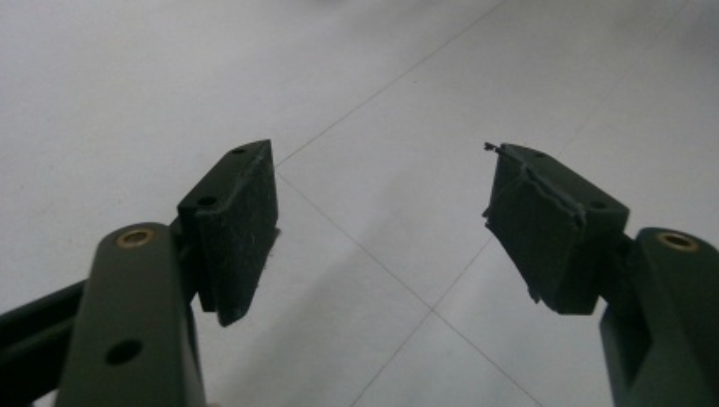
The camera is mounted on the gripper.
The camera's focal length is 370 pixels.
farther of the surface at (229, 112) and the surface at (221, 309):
the surface at (229, 112)
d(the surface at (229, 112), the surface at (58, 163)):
0.079 metres
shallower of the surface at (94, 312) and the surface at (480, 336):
the surface at (94, 312)
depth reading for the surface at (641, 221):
0.165 metres
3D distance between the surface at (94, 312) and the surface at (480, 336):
0.120 metres
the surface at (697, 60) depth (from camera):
0.228 metres
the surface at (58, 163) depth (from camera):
0.165 metres
